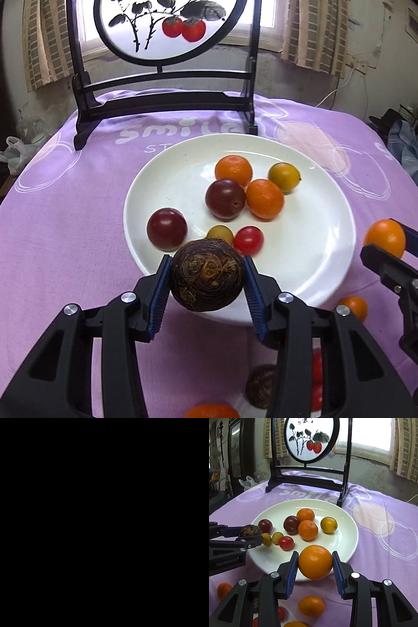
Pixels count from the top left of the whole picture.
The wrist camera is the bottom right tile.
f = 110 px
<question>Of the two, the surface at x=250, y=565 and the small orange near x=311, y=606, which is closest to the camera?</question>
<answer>The small orange near x=311, y=606</answer>
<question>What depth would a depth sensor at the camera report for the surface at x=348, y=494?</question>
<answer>Roughly 0.439 m</answer>
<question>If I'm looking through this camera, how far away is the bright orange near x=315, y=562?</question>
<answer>Roughly 0.103 m</answer>
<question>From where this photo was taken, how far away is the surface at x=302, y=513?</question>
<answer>Roughly 0.269 m</answer>
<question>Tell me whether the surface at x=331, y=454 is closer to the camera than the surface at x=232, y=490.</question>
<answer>Yes</answer>
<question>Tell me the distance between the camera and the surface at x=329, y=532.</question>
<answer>Roughly 0.252 m</answer>
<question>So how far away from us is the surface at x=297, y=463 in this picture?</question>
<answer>Roughly 1.072 m</answer>
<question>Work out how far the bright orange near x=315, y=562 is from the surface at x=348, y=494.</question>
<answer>Roughly 0.398 m</answer>
